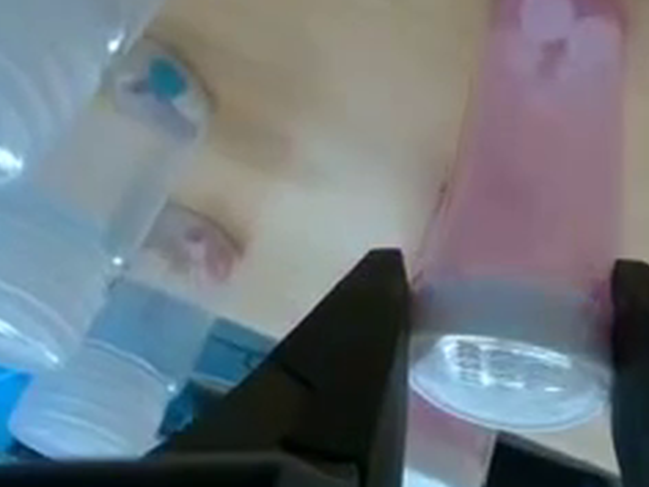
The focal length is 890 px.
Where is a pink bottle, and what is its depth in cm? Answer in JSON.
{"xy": [510, 348], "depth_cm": 9.3}
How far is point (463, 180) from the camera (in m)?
0.111
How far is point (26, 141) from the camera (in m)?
0.102
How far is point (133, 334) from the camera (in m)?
0.215
